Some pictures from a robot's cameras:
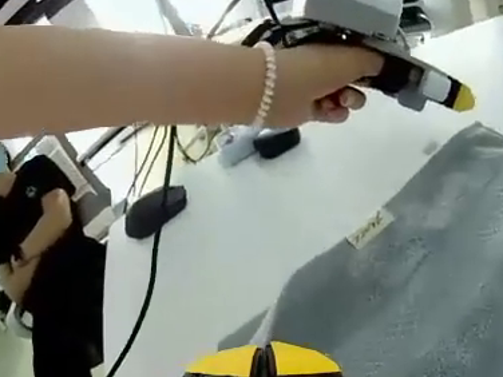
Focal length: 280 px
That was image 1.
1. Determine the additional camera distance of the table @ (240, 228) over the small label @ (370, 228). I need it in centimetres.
7.0 centimeters
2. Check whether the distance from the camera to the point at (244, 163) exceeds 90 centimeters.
no
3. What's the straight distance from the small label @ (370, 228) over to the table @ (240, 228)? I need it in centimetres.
12.8 centimeters
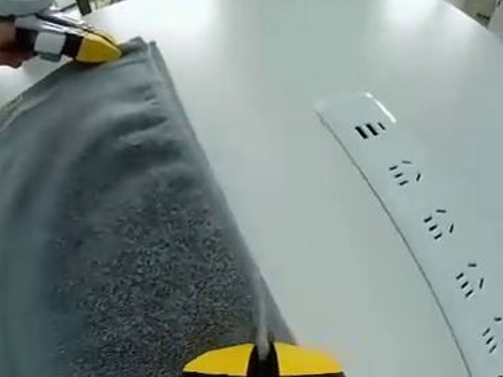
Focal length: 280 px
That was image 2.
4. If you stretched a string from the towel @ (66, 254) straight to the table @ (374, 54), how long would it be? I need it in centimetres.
32.5 centimeters
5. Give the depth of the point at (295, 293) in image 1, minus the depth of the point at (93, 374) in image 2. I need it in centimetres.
9.5 centimeters
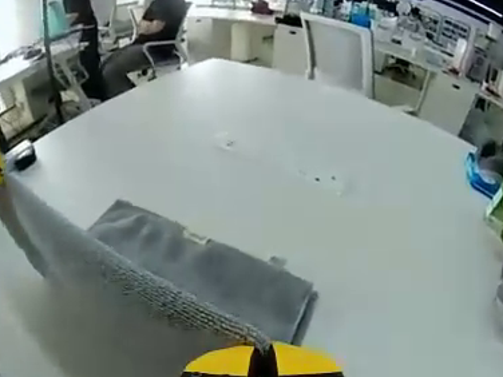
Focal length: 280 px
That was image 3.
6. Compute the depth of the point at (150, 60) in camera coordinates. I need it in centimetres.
200.0 centimeters
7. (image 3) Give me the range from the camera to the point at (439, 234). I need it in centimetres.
44.0 centimeters
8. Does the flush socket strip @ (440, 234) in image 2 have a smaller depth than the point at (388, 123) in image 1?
yes
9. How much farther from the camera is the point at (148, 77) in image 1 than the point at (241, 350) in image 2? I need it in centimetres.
3.4 centimeters
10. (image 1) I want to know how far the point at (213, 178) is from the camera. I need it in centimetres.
37.9 centimeters
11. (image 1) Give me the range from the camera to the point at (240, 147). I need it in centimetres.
37.1 centimeters
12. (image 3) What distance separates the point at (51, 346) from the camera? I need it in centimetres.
24.2 centimeters
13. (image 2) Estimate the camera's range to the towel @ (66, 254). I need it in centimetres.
13.5 centimeters
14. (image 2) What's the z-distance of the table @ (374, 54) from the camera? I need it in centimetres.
26.0 centimeters
